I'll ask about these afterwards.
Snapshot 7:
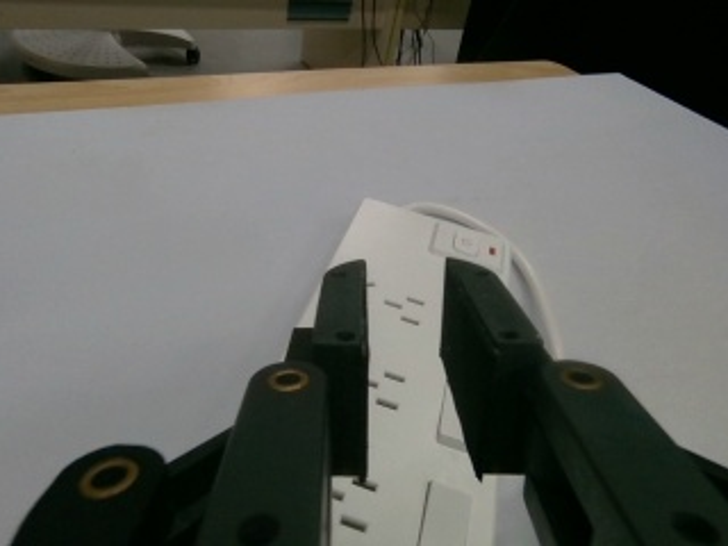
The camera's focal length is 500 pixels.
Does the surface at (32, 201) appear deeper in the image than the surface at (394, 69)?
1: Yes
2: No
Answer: 2: No
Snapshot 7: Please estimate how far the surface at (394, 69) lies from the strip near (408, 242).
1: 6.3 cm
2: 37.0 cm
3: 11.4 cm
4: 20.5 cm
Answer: 2: 37.0 cm
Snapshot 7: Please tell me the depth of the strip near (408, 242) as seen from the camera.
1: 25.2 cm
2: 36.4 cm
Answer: 1: 25.2 cm
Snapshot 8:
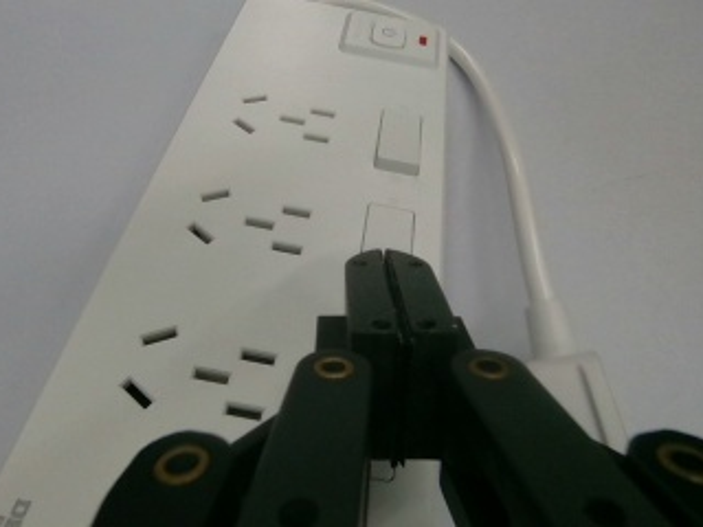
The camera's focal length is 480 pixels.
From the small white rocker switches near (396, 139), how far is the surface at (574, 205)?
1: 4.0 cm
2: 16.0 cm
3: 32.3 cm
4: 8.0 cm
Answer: 4: 8.0 cm
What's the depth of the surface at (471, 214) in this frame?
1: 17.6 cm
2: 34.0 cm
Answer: 1: 17.6 cm
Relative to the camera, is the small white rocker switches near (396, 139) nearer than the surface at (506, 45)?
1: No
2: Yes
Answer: 2: Yes
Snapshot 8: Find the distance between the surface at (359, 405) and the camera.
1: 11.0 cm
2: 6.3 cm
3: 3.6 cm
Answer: 2: 6.3 cm
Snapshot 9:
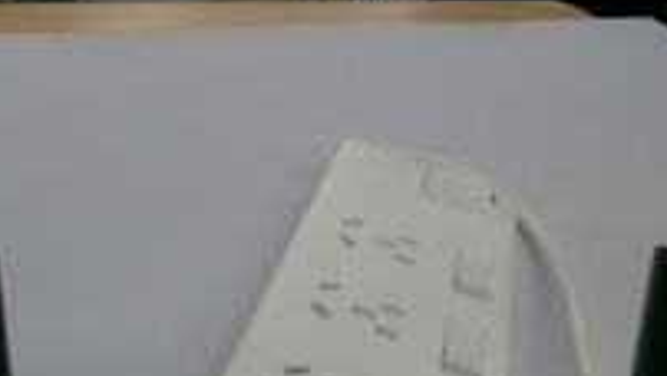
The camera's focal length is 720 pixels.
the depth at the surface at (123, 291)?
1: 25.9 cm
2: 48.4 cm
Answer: 1: 25.9 cm
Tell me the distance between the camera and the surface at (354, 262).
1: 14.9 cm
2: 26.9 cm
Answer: 2: 26.9 cm
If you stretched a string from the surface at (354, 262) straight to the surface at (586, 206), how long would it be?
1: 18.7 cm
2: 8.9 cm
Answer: 1: 18.7 cm
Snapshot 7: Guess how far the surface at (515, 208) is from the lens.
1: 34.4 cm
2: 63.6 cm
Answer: 1: 34.4 cm
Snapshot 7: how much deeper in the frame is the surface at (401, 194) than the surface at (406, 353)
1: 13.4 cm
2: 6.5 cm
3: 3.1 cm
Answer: 1: 13.4 cm
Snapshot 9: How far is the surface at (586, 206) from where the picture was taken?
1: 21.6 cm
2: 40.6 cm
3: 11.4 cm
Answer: 2: 40.6 cm
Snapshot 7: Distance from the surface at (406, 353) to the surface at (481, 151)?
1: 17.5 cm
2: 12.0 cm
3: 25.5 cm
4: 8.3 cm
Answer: 3: 25.5 cm
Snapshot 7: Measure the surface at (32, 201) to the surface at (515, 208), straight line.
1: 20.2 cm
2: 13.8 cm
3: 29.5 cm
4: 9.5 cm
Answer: 3: 29.5 cm
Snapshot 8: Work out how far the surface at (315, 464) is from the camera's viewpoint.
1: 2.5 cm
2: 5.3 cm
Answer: 2: 5.3 cm
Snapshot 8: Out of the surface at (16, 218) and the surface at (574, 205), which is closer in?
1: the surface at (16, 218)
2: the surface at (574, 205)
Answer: 1: the surface at (16, 218)
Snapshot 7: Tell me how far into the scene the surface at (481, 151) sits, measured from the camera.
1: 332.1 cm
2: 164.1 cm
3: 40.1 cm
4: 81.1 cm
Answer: 3: 40.1 cm
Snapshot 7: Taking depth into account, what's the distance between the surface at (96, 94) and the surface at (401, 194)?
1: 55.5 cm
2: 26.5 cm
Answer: 2: 26.5 cm
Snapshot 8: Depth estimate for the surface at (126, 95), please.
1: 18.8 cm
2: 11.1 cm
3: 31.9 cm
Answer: 1: 18.8 cm
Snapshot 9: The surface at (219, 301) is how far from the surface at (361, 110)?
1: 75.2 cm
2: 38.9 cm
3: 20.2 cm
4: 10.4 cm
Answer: 3: 20.2 cm
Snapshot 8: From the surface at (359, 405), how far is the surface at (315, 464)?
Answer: 1.2 cm.
